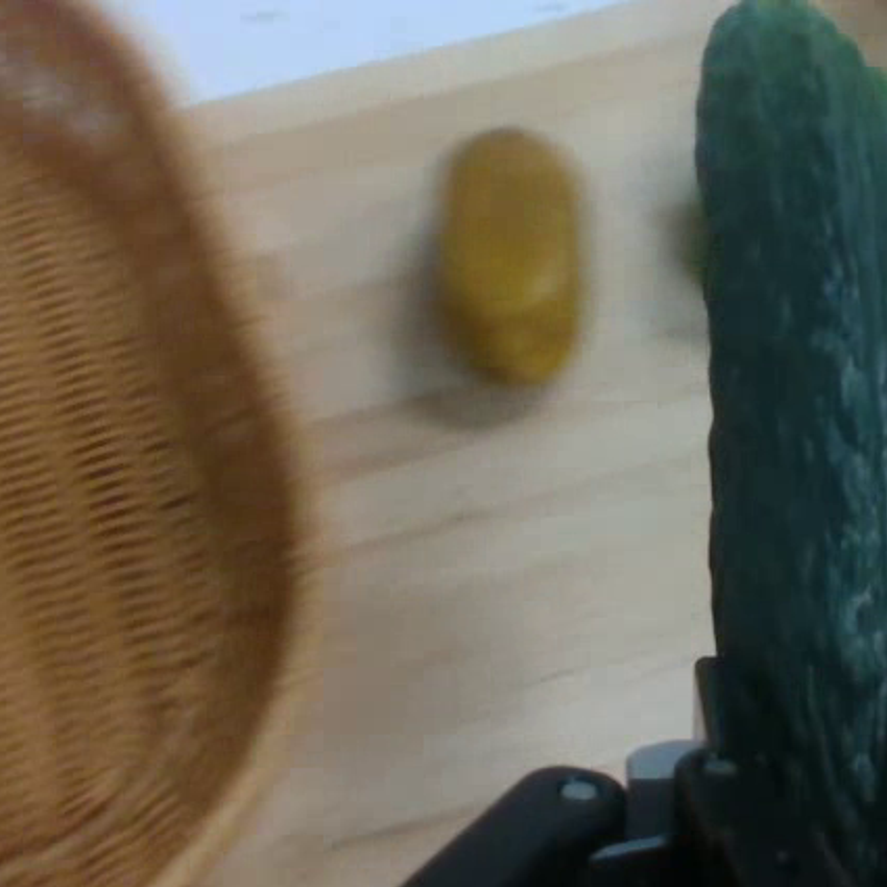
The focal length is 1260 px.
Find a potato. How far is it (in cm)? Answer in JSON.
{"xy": [512, 255], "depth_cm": 40.2}
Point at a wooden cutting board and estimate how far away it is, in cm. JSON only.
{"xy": [543, 566], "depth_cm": 42.6}
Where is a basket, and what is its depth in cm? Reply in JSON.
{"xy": [105, 604], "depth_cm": 41.2}
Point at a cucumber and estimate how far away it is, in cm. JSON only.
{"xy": [817, 437], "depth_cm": 16.0}
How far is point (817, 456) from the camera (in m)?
0.159
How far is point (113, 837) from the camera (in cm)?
38.7
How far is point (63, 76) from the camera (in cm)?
44.1
